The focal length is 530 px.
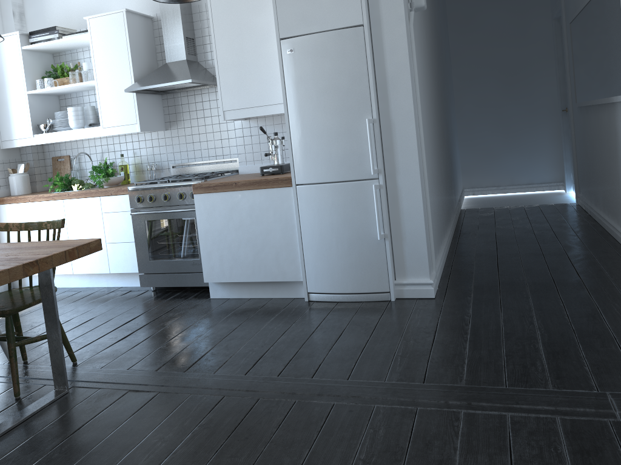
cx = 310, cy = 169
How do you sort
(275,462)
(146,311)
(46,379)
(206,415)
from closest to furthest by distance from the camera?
(275,462) < (206,415) < (46,379) < (146,311)

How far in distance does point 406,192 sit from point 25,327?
2845 mm

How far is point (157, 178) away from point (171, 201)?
79 cm

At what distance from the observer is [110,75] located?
15.1 ft

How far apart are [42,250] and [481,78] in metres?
6.68

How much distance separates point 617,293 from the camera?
3214 mm

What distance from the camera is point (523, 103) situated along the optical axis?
7671 millimetres

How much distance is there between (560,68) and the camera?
7155mm

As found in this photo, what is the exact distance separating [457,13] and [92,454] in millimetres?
7344

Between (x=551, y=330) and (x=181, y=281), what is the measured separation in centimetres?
270

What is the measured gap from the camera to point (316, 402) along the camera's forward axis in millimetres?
2283

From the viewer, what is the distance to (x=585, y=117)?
5.53 m

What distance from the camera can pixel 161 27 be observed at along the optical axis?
15.8 feet

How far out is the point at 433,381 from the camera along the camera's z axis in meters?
2.36

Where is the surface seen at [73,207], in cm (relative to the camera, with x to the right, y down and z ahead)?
(-208, 34, 469)

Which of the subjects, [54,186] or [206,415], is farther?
[54,186]

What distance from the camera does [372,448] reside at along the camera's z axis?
6.25 ft

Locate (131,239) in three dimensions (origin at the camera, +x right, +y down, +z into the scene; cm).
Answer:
(-151, 60, 453)

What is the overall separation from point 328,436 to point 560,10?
6.21 metres

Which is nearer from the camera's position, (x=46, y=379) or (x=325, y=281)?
(x=46, y=379)

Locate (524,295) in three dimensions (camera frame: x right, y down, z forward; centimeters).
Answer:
(134, 80, 335)

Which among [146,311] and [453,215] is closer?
[146,311]

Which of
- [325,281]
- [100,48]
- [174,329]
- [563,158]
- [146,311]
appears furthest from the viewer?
[563,158]
